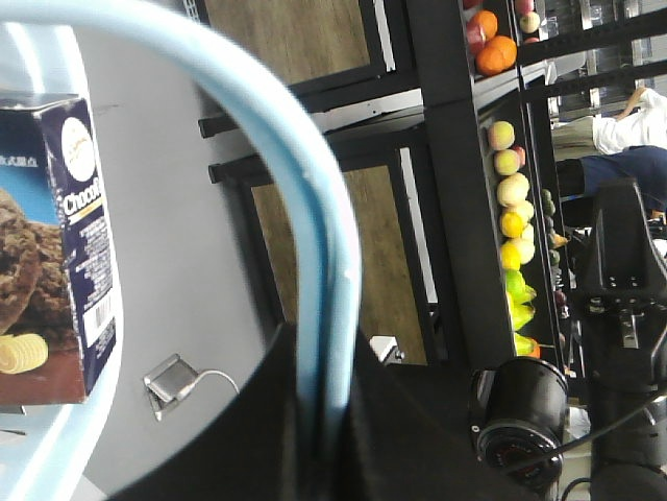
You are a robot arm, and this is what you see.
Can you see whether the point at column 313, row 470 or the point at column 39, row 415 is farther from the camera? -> The point at column 39, row 415.
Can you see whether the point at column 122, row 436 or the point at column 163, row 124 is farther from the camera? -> The point at column 163, row 124.
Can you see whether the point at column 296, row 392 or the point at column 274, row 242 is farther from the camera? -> The point at column 274, row 242.
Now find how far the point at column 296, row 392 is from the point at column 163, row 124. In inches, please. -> 52.5 inches.
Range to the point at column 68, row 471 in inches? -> 8.8 inches.
